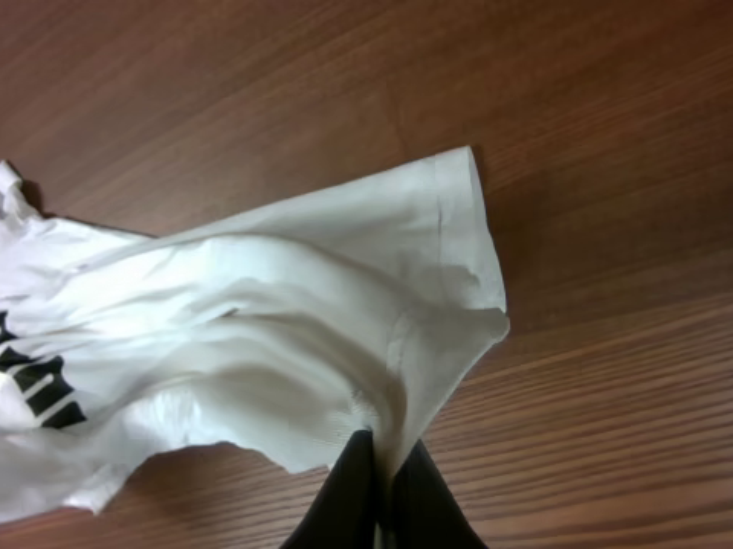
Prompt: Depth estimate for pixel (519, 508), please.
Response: 356 millimeters

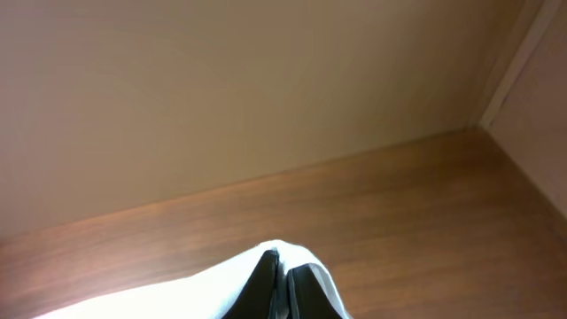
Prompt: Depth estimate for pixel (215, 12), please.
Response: 446 millimeters

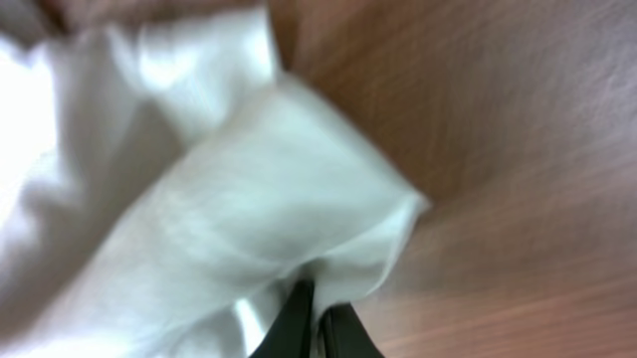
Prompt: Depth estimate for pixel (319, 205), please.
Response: 86 millimeters

